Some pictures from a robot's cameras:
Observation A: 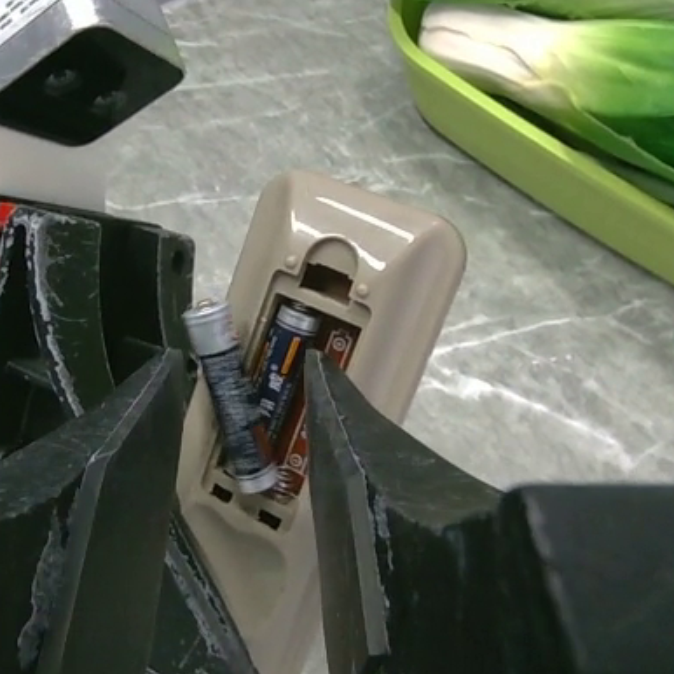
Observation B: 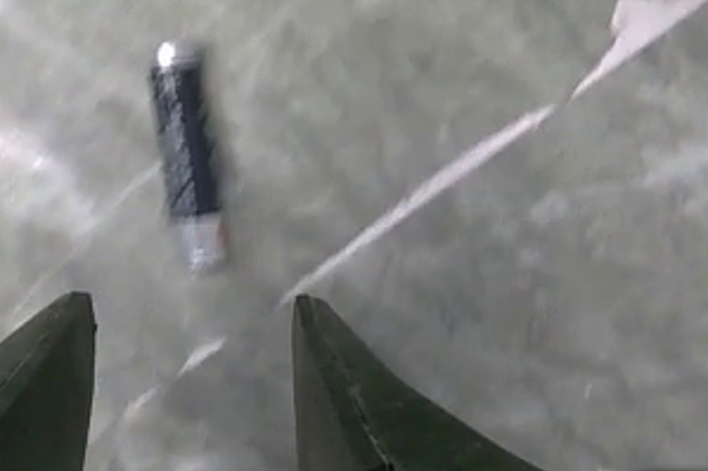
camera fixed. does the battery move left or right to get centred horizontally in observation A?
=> right
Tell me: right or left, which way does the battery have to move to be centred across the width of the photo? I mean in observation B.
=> right
